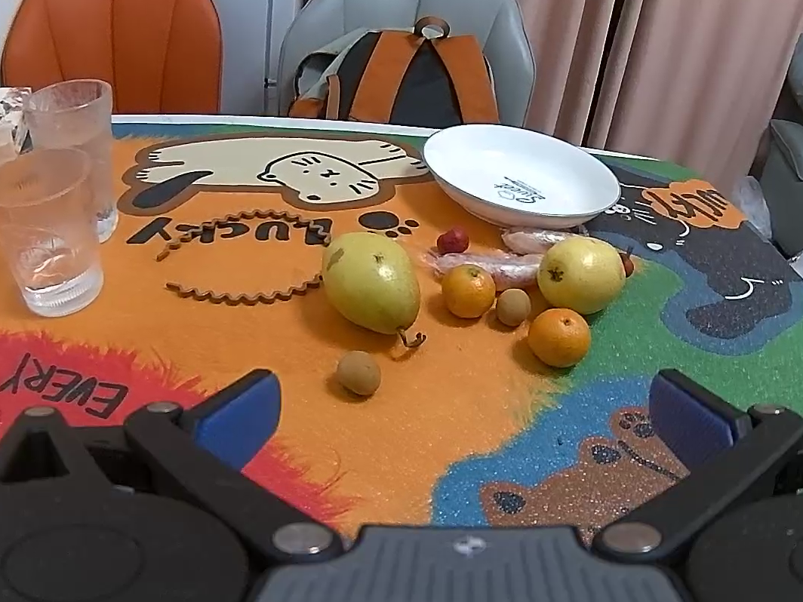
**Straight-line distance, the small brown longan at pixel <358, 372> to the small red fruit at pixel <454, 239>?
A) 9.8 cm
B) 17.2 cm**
B) 17.2 cm

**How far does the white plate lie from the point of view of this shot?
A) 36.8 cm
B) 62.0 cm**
B) 62.0 cm

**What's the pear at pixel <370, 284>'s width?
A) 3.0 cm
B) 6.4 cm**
B) 6.4 cm

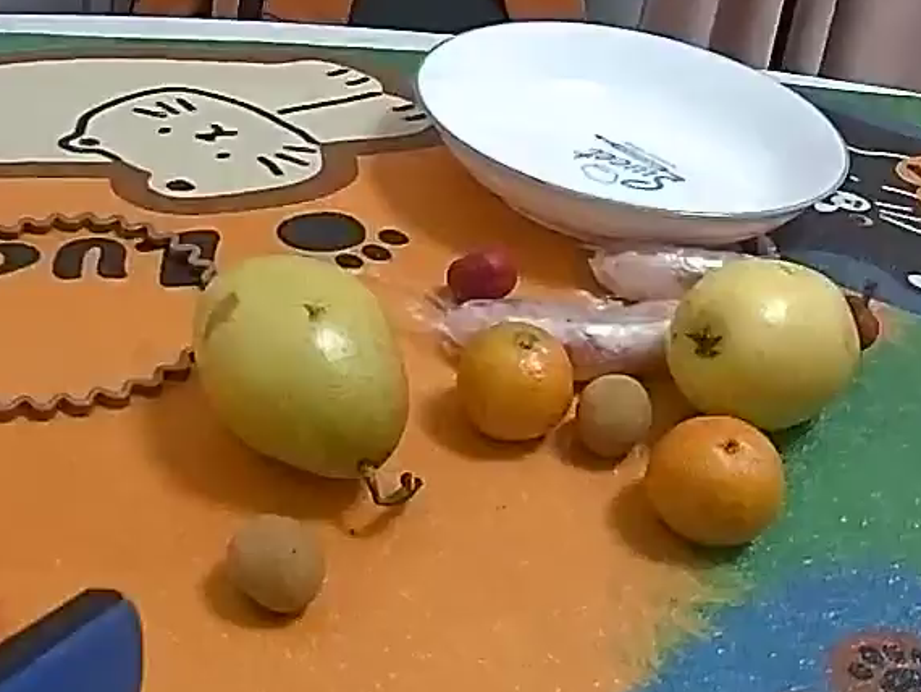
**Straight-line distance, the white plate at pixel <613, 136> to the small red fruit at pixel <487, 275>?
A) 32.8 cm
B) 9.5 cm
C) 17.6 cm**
C) 17.6 cm

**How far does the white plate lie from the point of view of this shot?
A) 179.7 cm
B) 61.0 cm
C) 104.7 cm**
B) 61.0 cm

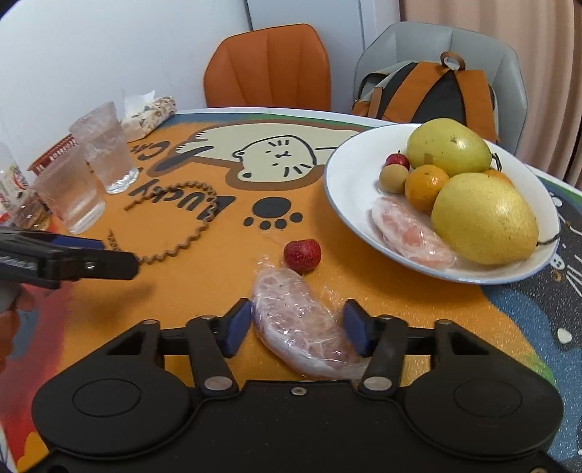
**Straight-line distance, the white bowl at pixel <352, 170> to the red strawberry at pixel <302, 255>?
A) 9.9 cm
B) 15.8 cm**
A) 9.9 cm

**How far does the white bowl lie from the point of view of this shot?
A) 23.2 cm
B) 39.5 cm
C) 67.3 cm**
A) 23.2 cm

